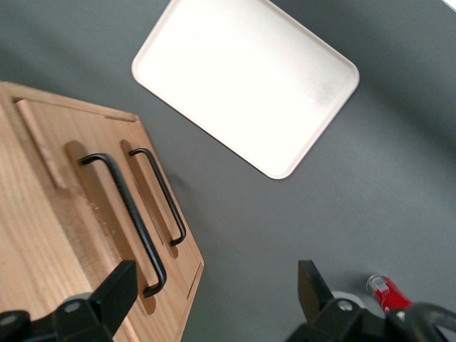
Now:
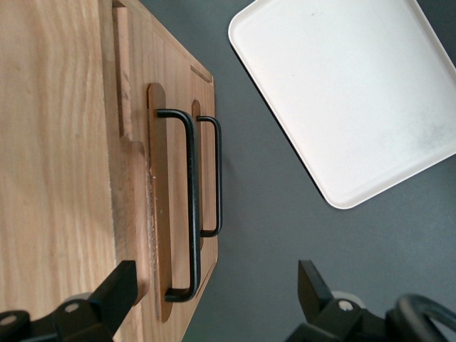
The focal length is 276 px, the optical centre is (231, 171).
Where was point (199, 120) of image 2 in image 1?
[132, 154]
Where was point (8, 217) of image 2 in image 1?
out of view
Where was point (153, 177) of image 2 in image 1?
[96, 208]
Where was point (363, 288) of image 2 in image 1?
[330, 235]
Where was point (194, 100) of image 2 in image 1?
[122, 140]
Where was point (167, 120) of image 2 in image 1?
[93, 163]
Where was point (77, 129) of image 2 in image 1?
[20, 194]
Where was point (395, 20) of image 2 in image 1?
[257, 17]
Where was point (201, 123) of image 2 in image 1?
[136, 156]
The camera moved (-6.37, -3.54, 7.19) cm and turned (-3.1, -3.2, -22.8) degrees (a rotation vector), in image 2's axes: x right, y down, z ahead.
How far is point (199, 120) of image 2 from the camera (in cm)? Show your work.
Match in image 1: (132, 154)
Lens distortion: small
Corrected for the turn = (132, 154) rotated by (3.1, 3.2, 22.8) degrees = (165, 106)
Shift in x = 165 - 199 = -34 px
Pixels from centre = 165 - 231 = -66 px
Depth = (focal length · move right - pixels from centre · move ahead) / shift = (276 · (-6.37) - (-66) · 7.19) / (-34) = (-1758.12 - (-474.54)) / (-34) = -1283.58 / (-34) = 37.8 cm
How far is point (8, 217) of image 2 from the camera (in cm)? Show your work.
Match in image 1: out of view, so can't triangulate
Estimated depth ≈ 19.2 cm
